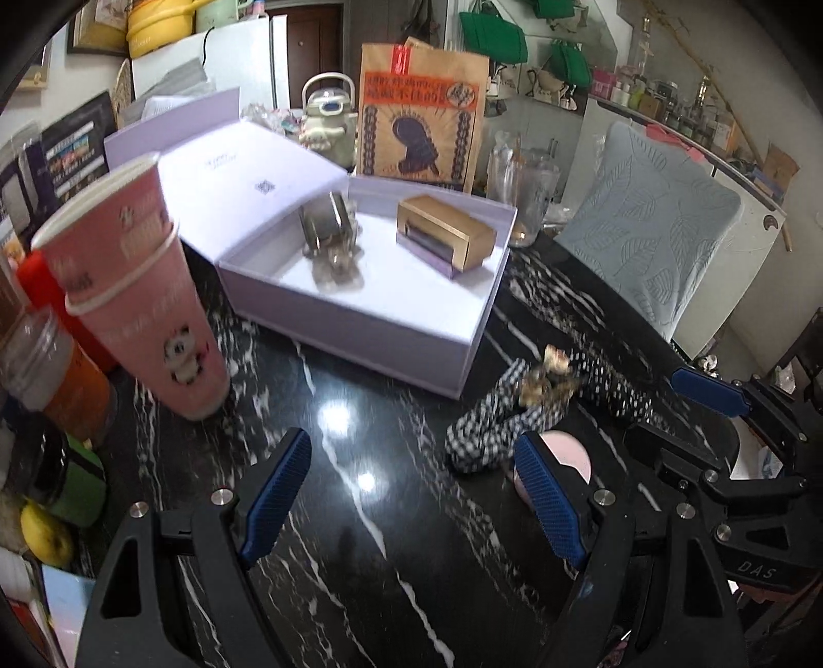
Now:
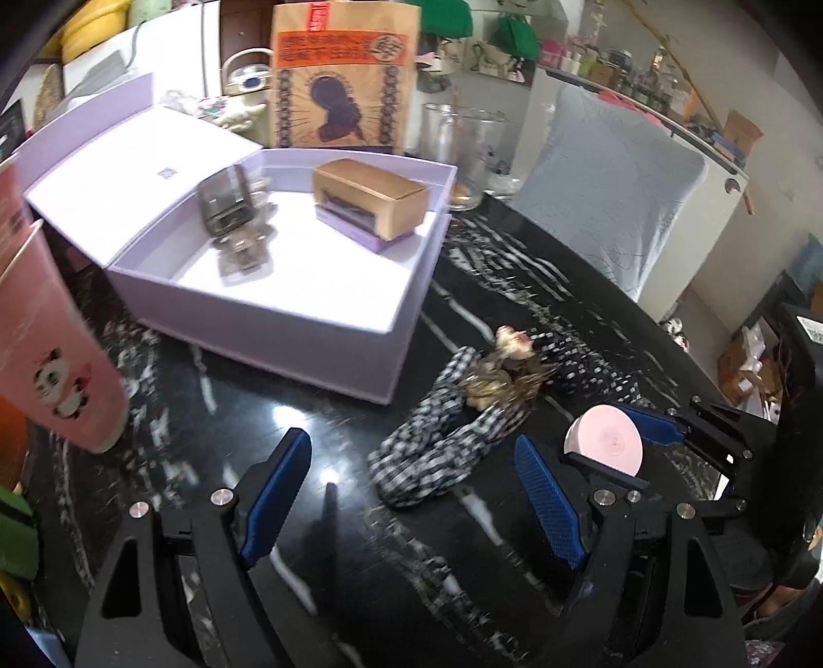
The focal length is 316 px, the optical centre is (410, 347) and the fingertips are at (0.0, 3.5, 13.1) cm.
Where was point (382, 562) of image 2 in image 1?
[444, 516]
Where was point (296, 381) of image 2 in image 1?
[384, 374]
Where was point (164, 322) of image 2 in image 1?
[265, 316]
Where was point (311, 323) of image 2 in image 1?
[397, 330]
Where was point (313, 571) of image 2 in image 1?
[387, 521]
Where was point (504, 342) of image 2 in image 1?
[548, 358]
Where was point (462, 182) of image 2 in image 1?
[521, 220]
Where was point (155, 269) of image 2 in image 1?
[259, 270]
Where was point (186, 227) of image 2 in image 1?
[285, 237]
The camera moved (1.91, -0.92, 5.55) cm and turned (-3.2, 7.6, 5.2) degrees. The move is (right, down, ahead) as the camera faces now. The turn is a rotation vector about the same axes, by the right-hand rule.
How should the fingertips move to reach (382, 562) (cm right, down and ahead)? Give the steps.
Same point in image 1: (444, 516)
Lens distortion: too large to triangulate
Depth by eye ~ 12.3 cm
Right of the camera ~ -1.3 cm
Down from the camera ~ 10.1 cm
Offset = (right, down, depth) - fingertips = (-1.3, 10.1, 12.3) - (0.0, 3.5, 13.1) = (-1.3, 6.6, -0.8) cm
Between the fingers? no
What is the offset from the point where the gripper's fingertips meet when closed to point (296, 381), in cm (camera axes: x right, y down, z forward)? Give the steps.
Same point in image 1: (384, 374)
Lens distortion: too large to triangulate
Depth by eye ~ 17.8 cm
Right of the camera ~ -6.7 cm
Down from the camera ~ 2.0 cm
Offset = (right, down, depth) - fingertips = (-6.7, 2.0, 17.8) - (0.0, 3.5, 13.1) = (-6.7, -1.5, 4.7) cm
Between the fingers? no
